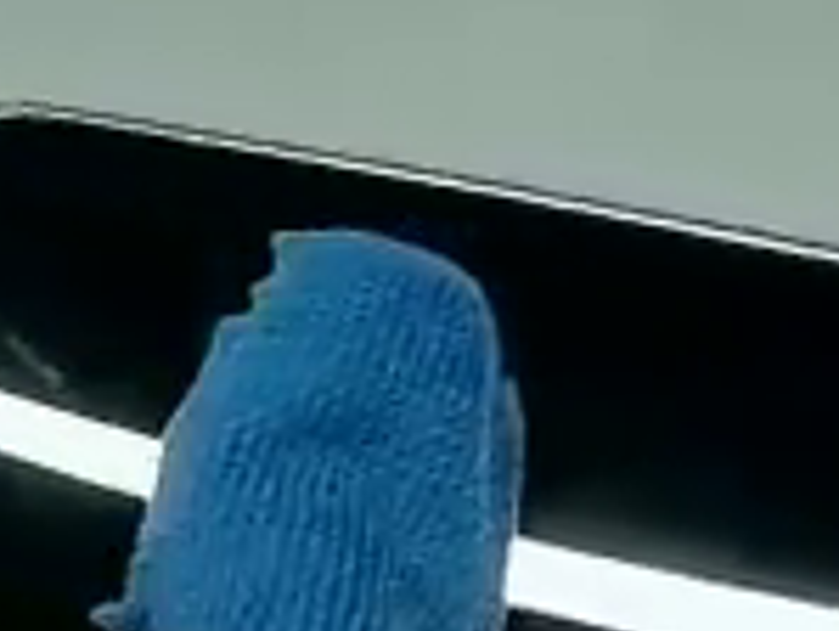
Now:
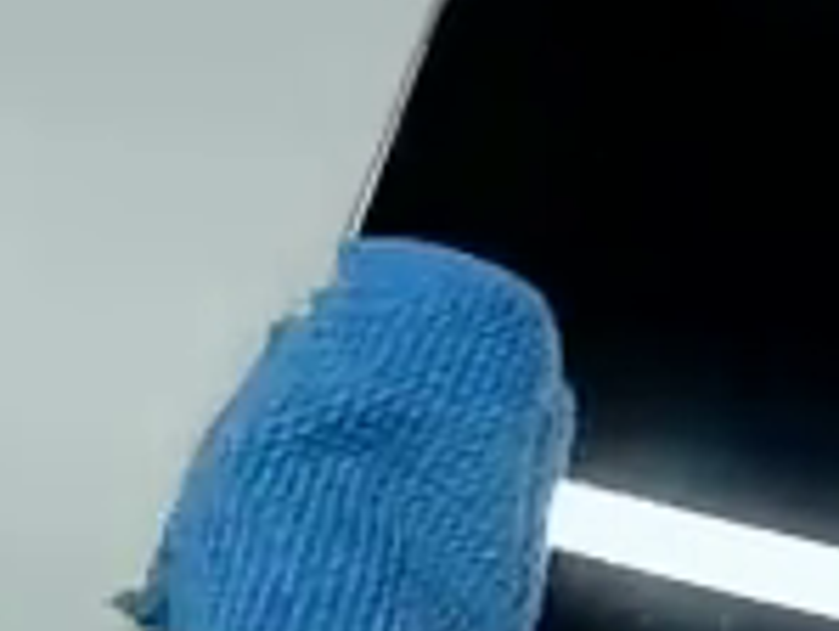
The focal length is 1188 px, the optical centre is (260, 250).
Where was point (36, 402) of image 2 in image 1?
out of view
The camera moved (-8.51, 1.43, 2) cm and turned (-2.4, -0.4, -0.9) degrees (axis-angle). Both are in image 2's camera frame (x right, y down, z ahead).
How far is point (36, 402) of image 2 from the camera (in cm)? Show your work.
Same point in image 1: out of view, so can't triangulate
Depth by eye ≈ 17.0 cm
